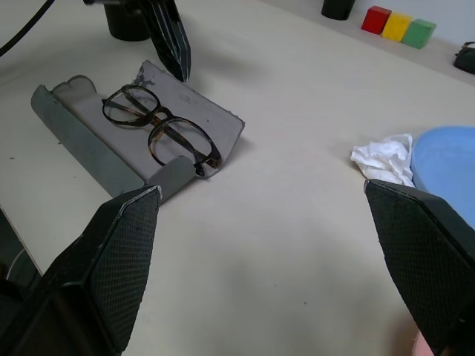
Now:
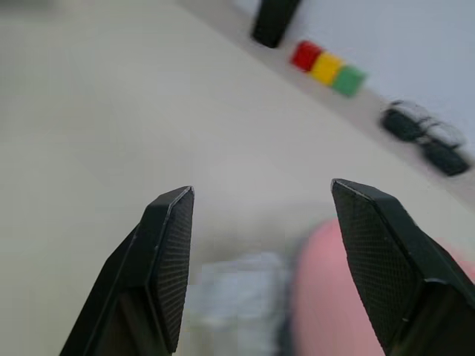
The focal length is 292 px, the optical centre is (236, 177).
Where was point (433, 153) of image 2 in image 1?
out of view
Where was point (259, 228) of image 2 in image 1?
[378, 133]
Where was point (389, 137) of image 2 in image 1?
[466, 74]
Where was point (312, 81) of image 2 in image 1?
[384, 40]
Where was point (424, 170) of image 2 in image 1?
out of view
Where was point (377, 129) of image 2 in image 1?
[453, 69]
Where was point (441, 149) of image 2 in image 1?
out of view
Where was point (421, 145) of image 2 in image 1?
out of view
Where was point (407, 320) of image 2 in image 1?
on the gripper
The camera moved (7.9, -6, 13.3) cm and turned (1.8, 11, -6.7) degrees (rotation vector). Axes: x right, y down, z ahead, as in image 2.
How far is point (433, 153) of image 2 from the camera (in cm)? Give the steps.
In image 1: out of view, so can't triangulate
Depth ≈ 45.4 cm
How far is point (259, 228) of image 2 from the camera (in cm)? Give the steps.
In image 1: (378, 133)
Lens distortion: small
Without the rotation = (378, 133) rotated by (-1.8, -11, 6.7) degrees = (317, 158)
Parallax in y = 158 - 228 = -70 px
Pixels from centre = 158 - 177 = -19 px
Depth = (focal length × move down - pixels from centre × move ahead) / parallax = (292 × (-6) - (-19) × 13.3) / (-70) = (-1752 - (-252.7)) / (-70) = -1499.3 / (-70) = 21.4 cm
